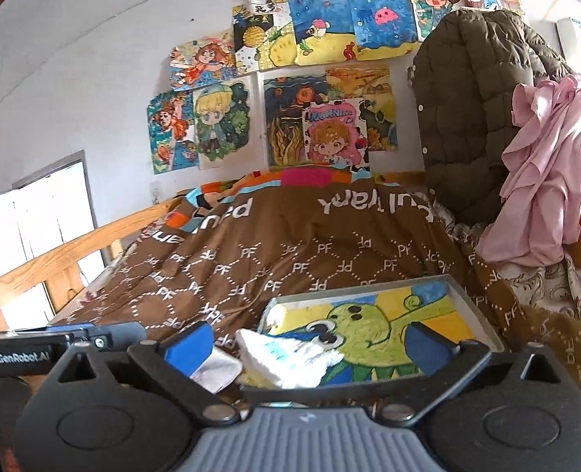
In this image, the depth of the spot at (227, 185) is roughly 1167 millimetres.
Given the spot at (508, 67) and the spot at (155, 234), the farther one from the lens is the spot at (155, 234).
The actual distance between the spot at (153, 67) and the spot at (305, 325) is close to 1337 millimetres.
